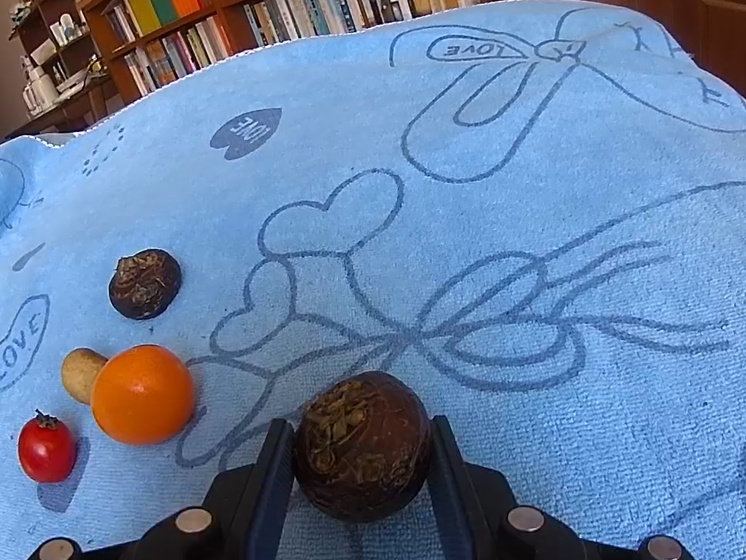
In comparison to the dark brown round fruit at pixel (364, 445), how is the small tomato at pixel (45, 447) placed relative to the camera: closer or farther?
farther
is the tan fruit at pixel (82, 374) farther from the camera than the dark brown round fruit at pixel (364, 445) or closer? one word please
farther
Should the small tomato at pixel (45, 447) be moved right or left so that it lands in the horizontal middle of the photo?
right
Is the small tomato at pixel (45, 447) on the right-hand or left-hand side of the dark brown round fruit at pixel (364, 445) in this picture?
left
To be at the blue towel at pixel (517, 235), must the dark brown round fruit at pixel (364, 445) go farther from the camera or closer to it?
farther
